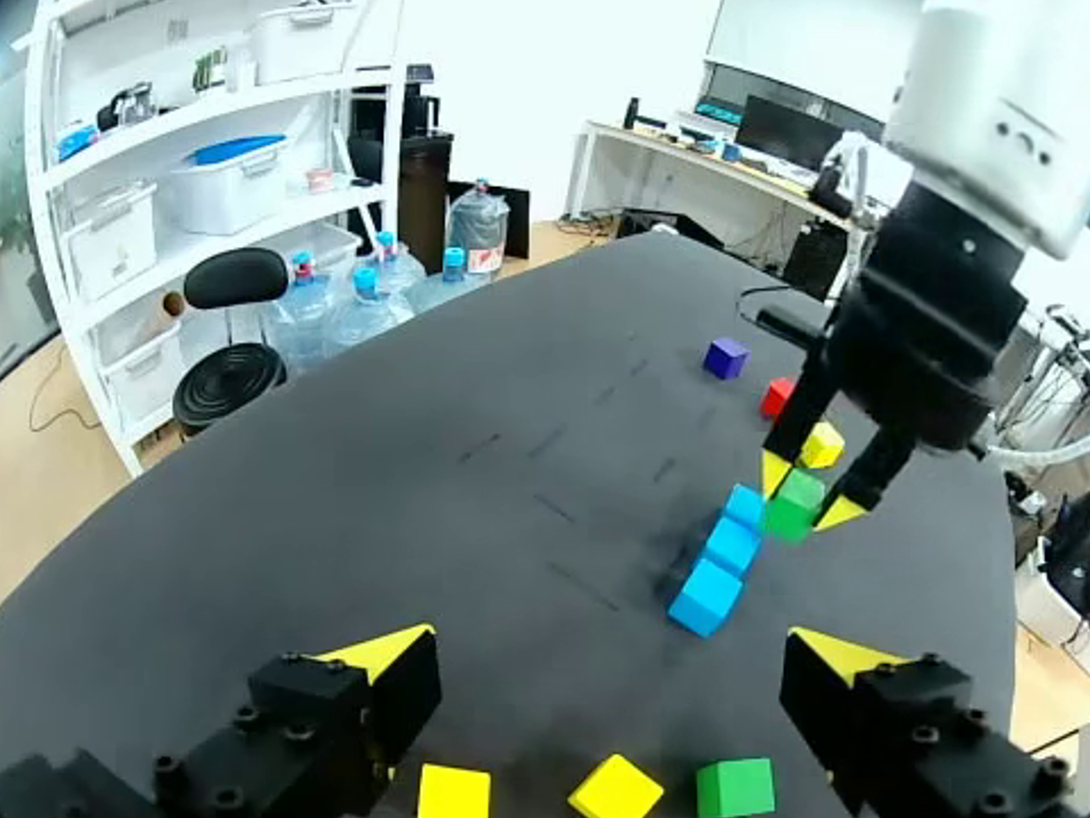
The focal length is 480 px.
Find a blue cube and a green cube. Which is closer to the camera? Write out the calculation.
Blue cube: pixel (707, 598), depth ≈ 26.2 cm
Green cube: pixel (736, 789), depth ≈ 18.5 cm
Compare the depths: 18.5 < 26.2
Closer to the camera: green cube
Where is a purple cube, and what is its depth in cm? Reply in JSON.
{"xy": [727, 357], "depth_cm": 46.4}
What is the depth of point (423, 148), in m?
1.45
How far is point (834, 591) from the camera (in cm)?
31.9
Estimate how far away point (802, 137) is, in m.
2.08
